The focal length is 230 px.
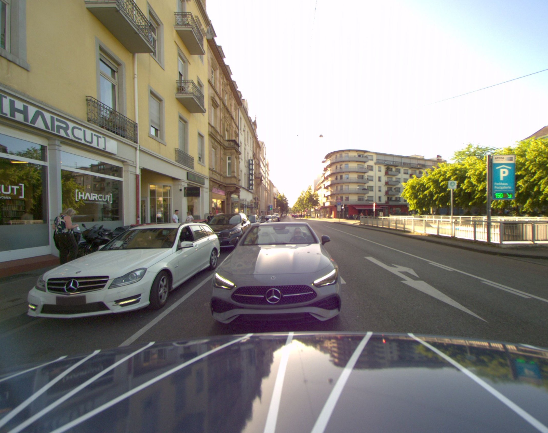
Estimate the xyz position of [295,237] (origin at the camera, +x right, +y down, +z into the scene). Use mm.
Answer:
(482, 466, 5049)

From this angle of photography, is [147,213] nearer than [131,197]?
No

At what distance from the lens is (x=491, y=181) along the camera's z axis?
31.2ft

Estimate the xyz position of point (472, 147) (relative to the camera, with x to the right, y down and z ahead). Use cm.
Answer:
(3869, -1343, 4206)

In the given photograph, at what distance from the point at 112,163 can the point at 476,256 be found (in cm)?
1460

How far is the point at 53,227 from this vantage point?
649cm

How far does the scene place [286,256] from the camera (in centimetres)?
390

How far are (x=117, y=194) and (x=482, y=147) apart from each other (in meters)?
53.3

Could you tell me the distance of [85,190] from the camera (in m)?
11.9

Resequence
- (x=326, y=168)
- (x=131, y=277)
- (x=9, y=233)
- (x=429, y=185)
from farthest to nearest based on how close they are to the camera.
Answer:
(x=326, y=168)
(x=429, y=185)
(x=9, y=233)
(x=131, y=277)

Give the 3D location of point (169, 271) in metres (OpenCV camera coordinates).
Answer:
(-1.93, 1.02, 4.50)

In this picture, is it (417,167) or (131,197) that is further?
(417,167)

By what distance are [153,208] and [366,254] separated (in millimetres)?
13996

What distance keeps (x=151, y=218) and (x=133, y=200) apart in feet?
19.3

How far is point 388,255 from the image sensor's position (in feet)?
28.4

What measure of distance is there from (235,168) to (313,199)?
190 feet

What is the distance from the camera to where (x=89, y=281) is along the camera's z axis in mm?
3615

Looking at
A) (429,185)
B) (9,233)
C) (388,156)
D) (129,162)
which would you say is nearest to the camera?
(9,233)

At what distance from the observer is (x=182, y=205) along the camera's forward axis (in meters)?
14.9

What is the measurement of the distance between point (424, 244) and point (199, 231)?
1125 cm

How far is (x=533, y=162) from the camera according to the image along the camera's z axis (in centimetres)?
1696

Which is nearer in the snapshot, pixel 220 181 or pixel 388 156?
pixel 220 181

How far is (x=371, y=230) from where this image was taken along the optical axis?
21.2 meters
